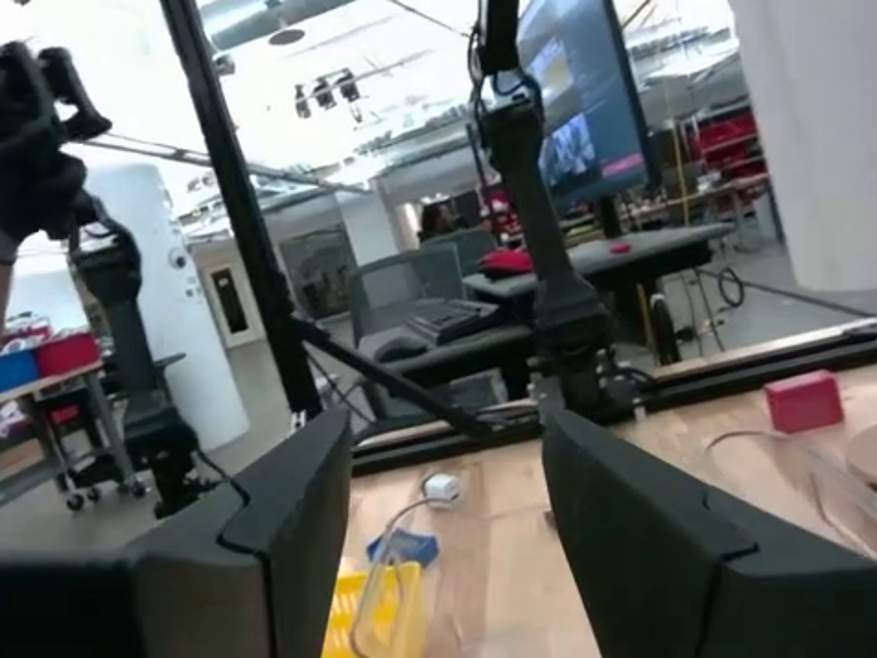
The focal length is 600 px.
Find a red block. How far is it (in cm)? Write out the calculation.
Position in the image: (804, 400)
Endpoints: (798, 377), (810, 427)
Size in the image = sqrt((810 - 798)**2 + (427 - 377)**2) = 51 px
True size ~ 5.1 cm
Depth = focal length * true size / size in the image = 600 * 5.1 / 51 = 60.0 cm
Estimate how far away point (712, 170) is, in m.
4.94
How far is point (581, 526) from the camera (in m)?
0.09
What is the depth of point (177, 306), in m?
4.49
